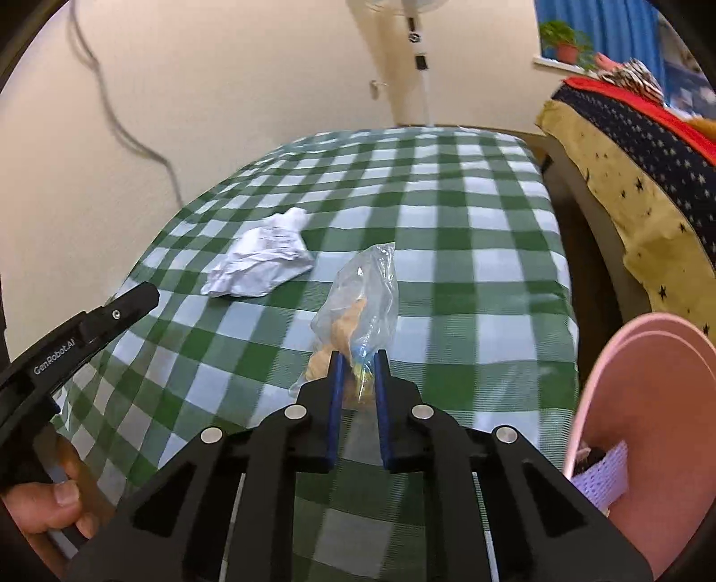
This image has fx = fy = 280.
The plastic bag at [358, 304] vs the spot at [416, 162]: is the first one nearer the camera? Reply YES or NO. YES
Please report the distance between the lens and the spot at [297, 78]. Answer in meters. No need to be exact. Around 0.52 meters.
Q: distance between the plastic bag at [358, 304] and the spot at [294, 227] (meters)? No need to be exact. About 0.12 meters.
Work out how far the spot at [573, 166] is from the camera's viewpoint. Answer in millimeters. That's 511 millimeters.
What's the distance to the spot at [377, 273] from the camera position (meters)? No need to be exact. The depth is 0.14 meters.
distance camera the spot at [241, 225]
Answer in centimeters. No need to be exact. Its depth is about 29 centimeters.
